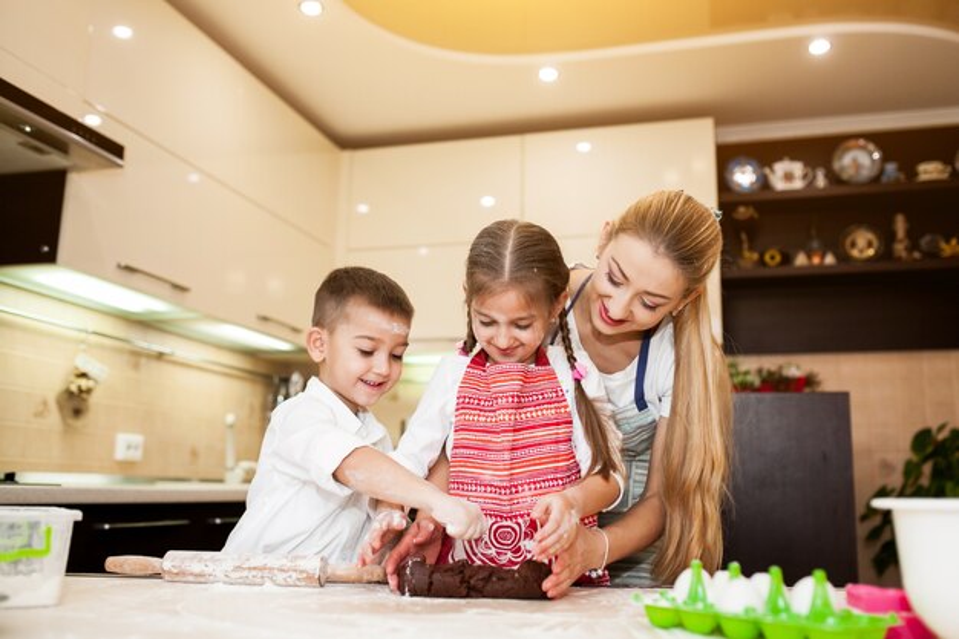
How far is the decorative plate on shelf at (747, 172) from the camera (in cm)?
353.5
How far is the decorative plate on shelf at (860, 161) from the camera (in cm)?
349.2
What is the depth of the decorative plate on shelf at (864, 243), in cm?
355.3
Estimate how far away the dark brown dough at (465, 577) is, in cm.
84.5
